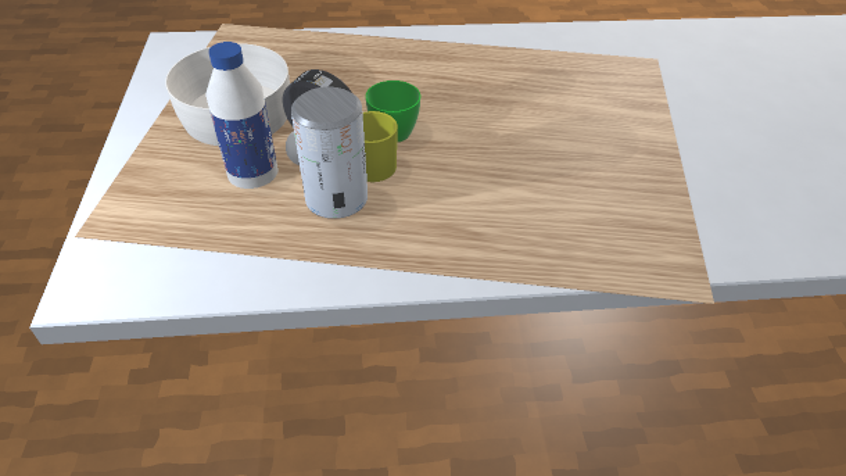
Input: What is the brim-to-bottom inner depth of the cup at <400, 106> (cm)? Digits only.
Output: 5.0
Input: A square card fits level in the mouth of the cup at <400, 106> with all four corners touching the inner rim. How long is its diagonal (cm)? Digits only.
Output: 5.9
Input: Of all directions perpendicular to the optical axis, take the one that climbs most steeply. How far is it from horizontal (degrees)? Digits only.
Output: 43
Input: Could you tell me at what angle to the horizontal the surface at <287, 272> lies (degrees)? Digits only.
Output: 0
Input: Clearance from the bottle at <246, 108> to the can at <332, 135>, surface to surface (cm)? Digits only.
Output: 4.6
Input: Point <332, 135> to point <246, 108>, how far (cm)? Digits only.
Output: 10.4
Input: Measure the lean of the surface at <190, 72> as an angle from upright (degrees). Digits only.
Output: 4
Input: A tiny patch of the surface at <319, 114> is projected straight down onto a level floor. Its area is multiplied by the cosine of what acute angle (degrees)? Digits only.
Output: 0
